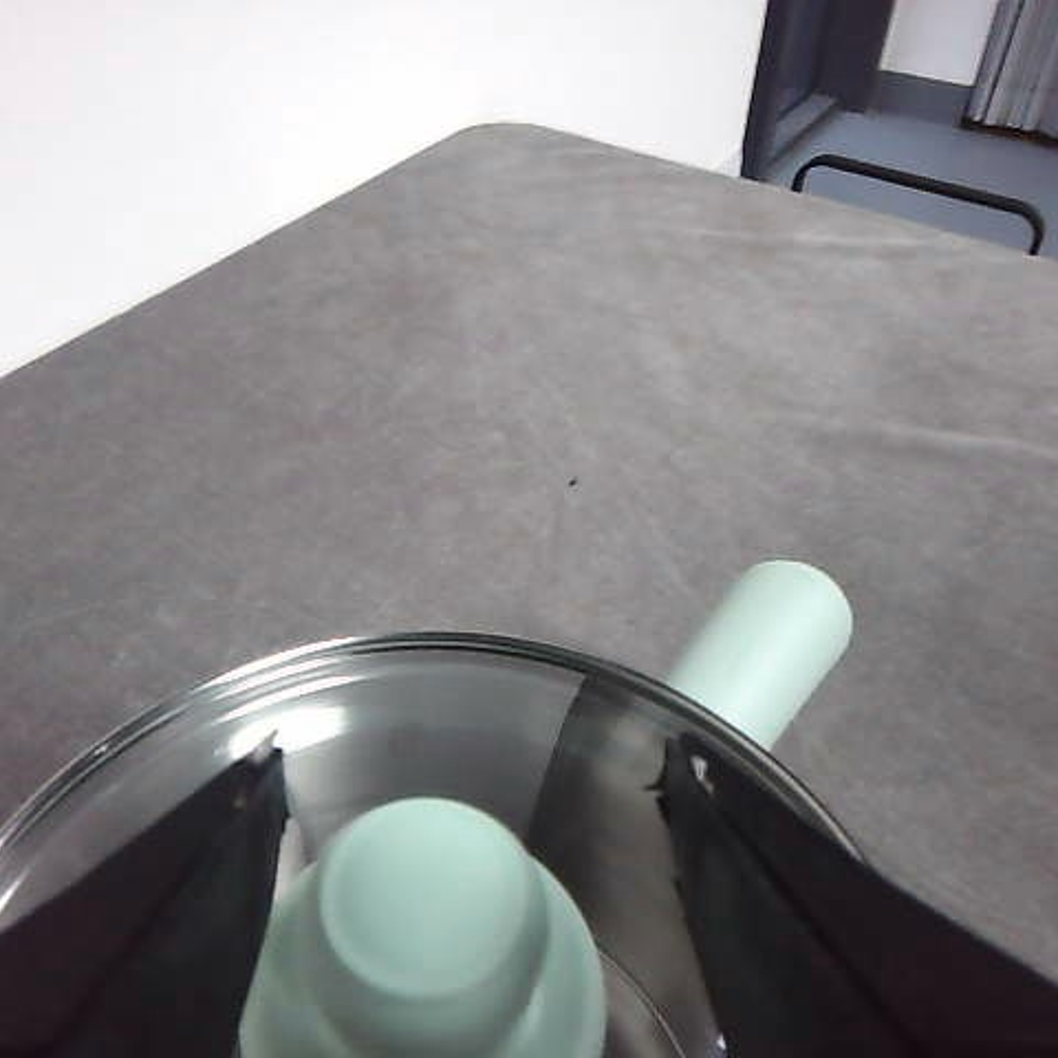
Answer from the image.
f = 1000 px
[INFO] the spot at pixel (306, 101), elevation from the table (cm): 6.8
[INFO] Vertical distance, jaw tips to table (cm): 19.6
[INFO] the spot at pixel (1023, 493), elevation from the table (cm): 0.0
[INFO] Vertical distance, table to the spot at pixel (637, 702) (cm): 14.0
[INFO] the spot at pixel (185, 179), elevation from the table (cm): 5.5
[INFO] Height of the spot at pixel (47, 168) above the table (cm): 8.9
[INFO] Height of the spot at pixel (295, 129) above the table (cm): 5.4
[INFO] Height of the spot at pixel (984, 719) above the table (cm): 0.0
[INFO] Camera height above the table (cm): 30.2
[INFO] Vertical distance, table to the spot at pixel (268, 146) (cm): 5.2
